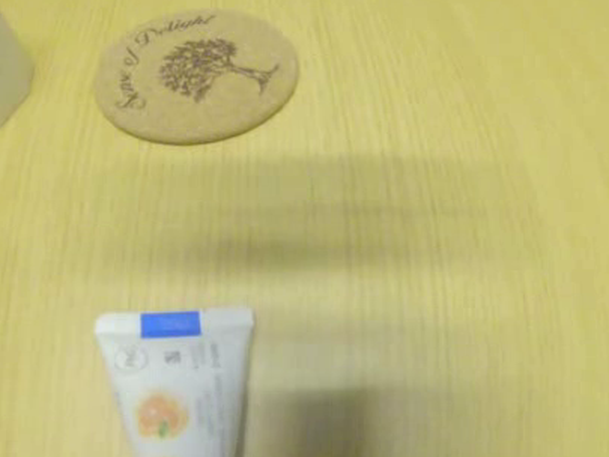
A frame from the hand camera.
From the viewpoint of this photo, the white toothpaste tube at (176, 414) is 11.8 cm away.
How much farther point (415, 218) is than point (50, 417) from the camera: 4.6 cm.
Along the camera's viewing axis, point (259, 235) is 17.6 cm out.
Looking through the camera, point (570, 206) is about 19.5 cm away.
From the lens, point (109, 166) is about 18.7 cm away.
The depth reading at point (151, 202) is 17.9 cm.
